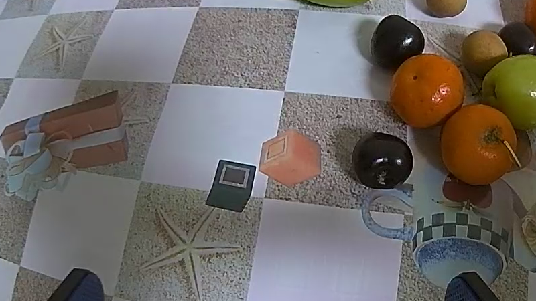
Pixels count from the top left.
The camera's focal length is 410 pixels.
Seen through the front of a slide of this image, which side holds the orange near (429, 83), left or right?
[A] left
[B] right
B
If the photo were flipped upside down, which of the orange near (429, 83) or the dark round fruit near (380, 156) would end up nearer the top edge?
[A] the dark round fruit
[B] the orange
A
